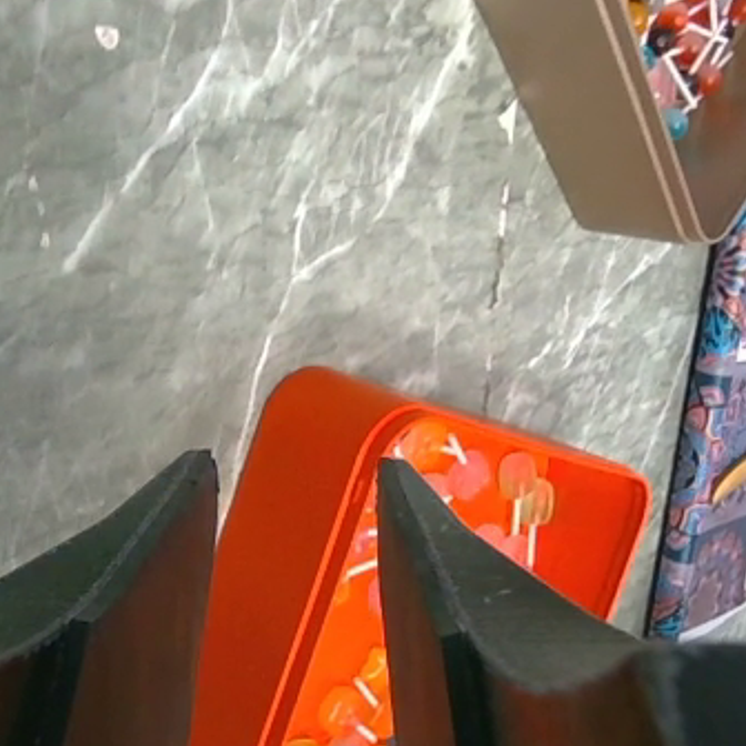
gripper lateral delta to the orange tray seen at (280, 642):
Left: 1.0 cm.
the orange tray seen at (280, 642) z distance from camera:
27.8 cm.
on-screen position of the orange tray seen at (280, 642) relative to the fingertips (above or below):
Below.
